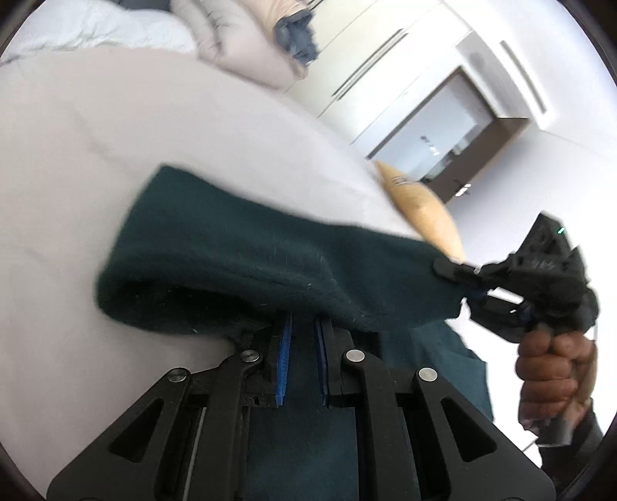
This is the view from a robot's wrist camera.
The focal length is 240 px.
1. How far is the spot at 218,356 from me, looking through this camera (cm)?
11.8 centimetres
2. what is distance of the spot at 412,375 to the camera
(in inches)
2.8 inches
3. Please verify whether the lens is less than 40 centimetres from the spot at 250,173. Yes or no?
Yes
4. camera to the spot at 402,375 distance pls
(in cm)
7.2 centimetres
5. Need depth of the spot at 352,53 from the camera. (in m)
1.476 metres
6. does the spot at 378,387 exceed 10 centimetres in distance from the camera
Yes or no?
No
